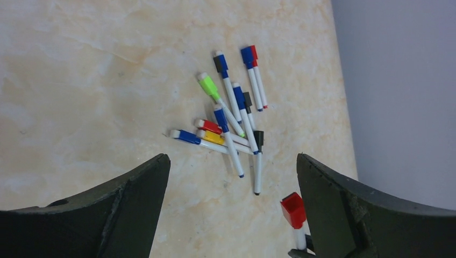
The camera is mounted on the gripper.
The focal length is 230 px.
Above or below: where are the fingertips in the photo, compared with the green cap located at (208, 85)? Below.
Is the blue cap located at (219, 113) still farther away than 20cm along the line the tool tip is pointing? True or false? False.
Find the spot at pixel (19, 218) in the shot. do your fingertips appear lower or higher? Higher.
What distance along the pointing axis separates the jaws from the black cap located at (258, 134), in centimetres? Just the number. 14.6
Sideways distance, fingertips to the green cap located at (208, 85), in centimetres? 3.2 to the left
